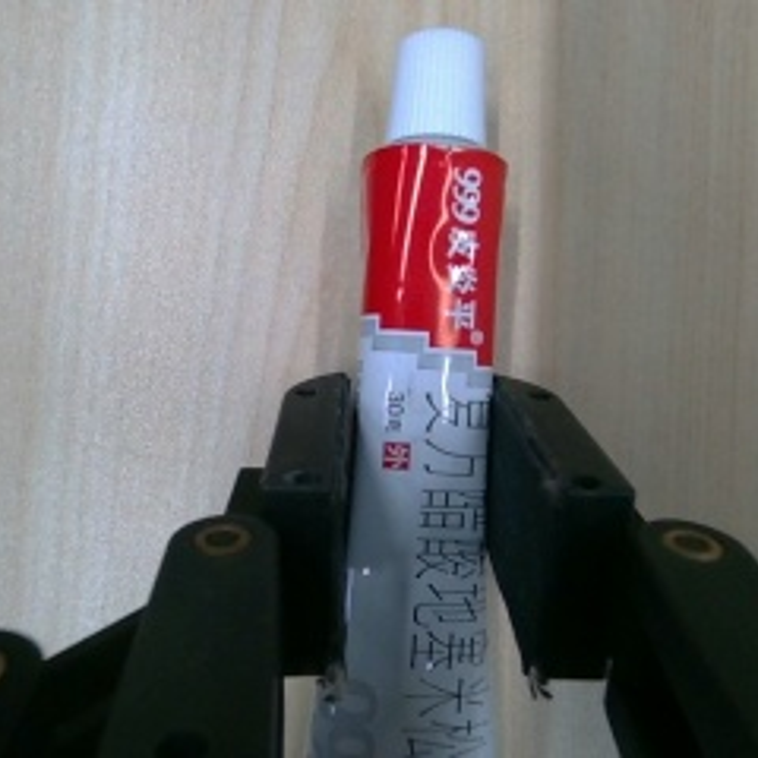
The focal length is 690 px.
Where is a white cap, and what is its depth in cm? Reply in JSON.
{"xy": [437, 74], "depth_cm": 8.0}
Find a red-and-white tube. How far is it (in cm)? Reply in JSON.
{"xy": [409, 709], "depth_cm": 7.9}
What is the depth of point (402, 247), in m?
0.078
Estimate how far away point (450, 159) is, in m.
0.078
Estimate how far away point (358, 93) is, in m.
0.115
